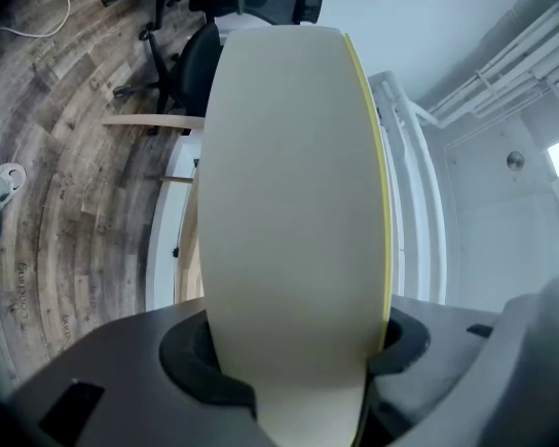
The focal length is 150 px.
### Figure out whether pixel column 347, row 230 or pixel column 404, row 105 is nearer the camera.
Pixel column 347, row 230 is closest.

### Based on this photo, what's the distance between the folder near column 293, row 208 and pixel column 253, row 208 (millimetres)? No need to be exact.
They're about 18 mm apart.

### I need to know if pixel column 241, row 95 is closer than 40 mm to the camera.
no

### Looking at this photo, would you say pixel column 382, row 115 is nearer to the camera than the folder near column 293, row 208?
no

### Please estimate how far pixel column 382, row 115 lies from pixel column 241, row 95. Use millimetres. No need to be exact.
Looks like 1884 mm.

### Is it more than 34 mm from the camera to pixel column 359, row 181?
yes

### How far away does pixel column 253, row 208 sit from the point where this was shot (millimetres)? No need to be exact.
The camera is 71 mm from pixel column 253, row 208.

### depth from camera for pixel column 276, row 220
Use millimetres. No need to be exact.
69 mm from the camera.

